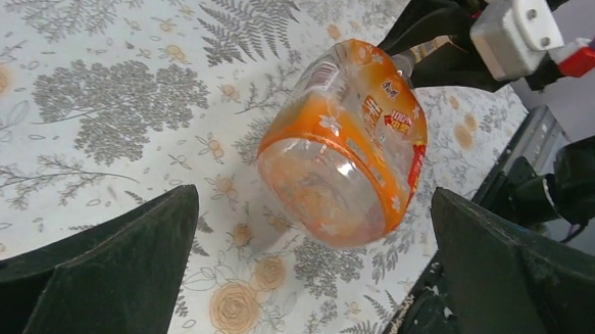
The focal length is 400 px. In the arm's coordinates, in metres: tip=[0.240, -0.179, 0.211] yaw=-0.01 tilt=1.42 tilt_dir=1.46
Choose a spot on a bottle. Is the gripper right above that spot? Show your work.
Bottle: at (343, 146)
Where the gripper would land: (171, 280)
Error right in the picture ≈ 0.048 m
Error up in the picture ≈ 0.057 m
Picture right, in the arm's axes = (cos(yaw), sin(yaw)) = (cos(-0.01), sin(-0.01)) = (1.000, -0.010)
Picture up, in the arm's axes = (-sin(yaw), cos(yaw)) = (0.010, 1.000)
Move = error right · picture right + error up · picture up = 0.048 · (1.000, -0.010) + 0.057 · (0.010, 1.000) = (0.049, 0.057) m
New position = tip + move = (0.240, -0.179) + (0.049, 0.057) = (0.289, -0.122) m
Length of the move = √(0.049² + 0.057²) = 0.075 m
Lined up (within 0.02 m)? 0.075 ≥ 0.02, so no
